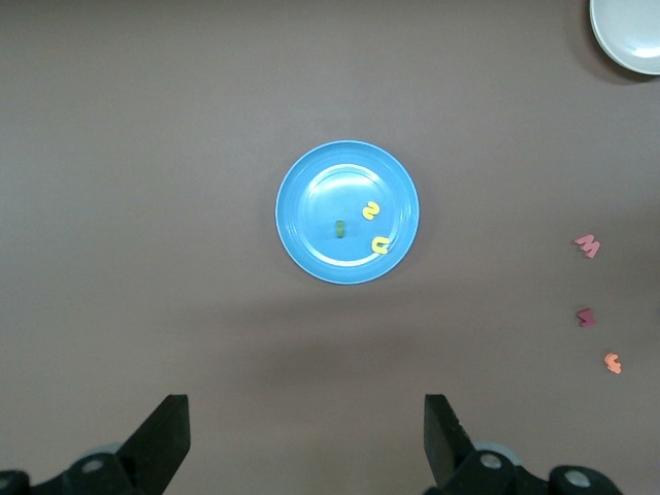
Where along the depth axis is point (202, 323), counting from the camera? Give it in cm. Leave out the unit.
58.9

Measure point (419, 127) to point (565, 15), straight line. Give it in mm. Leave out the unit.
256

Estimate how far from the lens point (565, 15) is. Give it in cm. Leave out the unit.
55.6

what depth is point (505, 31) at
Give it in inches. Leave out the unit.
21.9

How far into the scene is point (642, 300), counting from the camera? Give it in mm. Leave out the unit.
604

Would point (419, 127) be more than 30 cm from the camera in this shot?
yes

